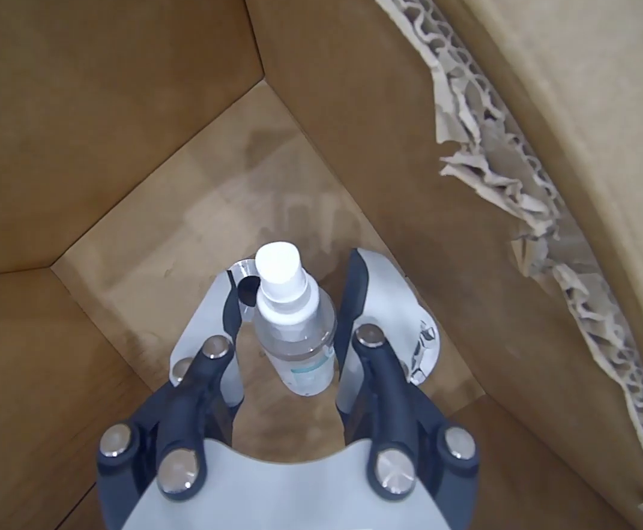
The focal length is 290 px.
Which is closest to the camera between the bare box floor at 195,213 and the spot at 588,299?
spot at 588,299
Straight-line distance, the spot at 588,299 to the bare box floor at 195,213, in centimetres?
20.8
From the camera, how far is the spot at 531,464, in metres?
0.169
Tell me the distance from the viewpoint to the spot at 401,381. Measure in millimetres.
77
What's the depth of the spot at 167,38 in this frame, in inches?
4.4
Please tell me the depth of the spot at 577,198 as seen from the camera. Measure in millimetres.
59
